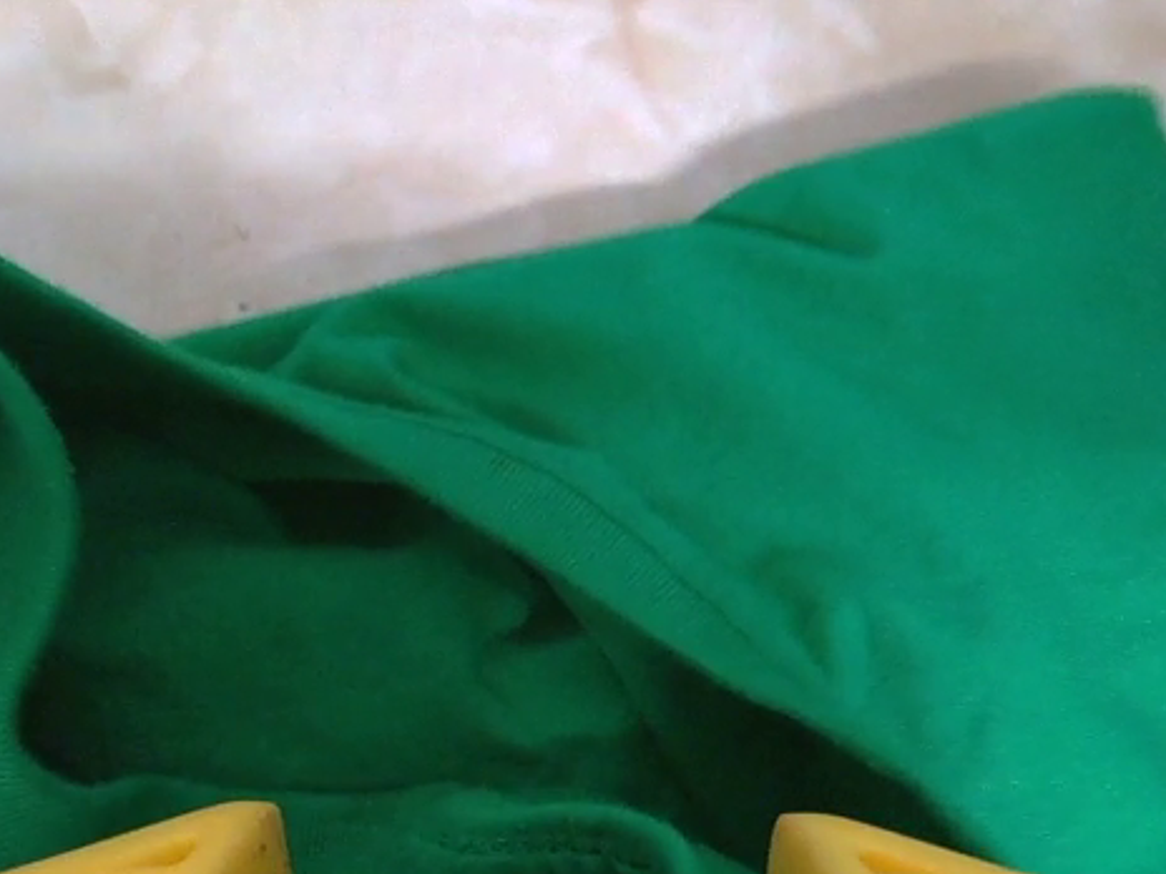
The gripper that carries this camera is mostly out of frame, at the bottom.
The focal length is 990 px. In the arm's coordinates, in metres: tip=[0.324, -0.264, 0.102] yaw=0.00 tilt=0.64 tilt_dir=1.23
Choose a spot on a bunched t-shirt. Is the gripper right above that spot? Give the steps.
Bunched t-shirt: pixel (943, 465)
Where the gripper would land: (443, 783)
Gap right in the image ≈ 0.087 m
Gap up in the image ≈ 0.052 m
Image right, in the arm's axes = (cos(yaw), sin(yaw)) = (cos(0.00), sin(0.00)) = (1.000, 0.000)
Image up, in the arm's axes = (-sin(yaw), cos(yaw)) = (0.000, 1.000)
Move = gap right * image right + gap up * image up = 0.087 * (1.000, 0.000) + 0.052 * (0.000, 1.000) = (0.087, 0.052) m
Goal = tip + move = (0.324, -0.264) + (0.087, 0.052) = (0.411, -0.212) m
Length of the move = sqrt(0.087^2 + 0.052^2) = 0.101 m
Lined up (within 0.02 m)? 0.101 >= 0.02, so no
